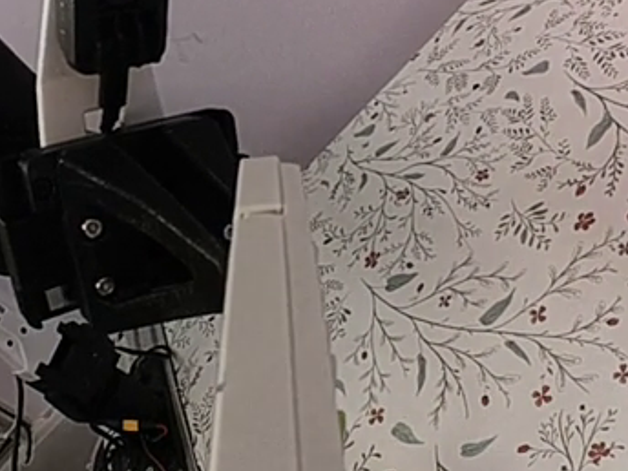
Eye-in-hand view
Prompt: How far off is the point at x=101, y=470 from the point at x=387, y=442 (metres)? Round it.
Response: 0.38 m

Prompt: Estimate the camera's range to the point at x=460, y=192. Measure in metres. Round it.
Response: 0.54 m

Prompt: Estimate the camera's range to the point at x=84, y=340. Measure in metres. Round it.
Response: 0.57 m

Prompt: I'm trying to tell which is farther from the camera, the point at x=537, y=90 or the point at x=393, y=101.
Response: the point at x=393, y=101

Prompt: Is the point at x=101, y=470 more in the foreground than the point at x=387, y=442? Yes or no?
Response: no

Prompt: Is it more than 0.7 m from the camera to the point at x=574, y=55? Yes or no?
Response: no

